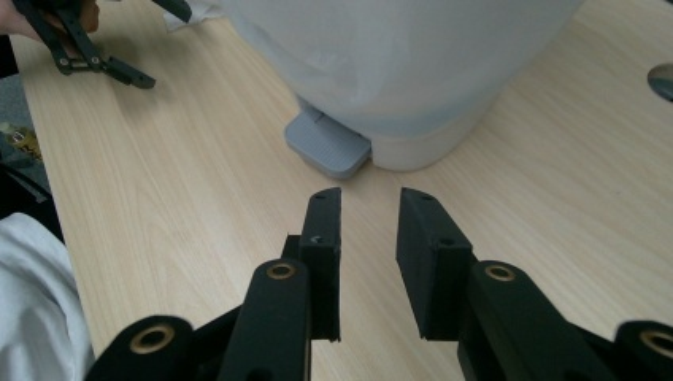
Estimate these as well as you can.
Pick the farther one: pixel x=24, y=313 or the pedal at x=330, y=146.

pixel x=24, y=313

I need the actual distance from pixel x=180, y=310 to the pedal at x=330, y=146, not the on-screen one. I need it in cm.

16.4

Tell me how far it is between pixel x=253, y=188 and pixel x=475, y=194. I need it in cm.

18.0

